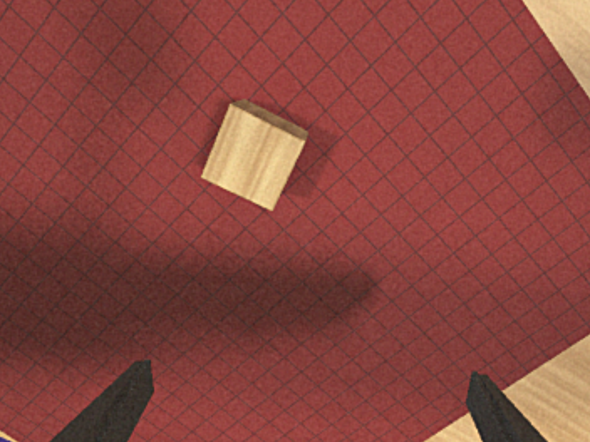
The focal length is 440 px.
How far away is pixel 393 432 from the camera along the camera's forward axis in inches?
10.05

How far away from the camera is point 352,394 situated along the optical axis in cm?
24.8

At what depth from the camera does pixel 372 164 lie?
0.677 feet

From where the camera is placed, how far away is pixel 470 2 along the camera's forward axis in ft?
0.599

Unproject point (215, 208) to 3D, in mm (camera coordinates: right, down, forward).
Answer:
(-39, -6, 219)

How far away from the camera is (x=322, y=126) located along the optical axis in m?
0.203

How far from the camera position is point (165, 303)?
9.37 inches

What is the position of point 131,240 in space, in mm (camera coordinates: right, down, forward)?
(-82, 10, 228)

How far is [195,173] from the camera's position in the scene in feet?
0.703

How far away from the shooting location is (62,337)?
25.0 centimetres
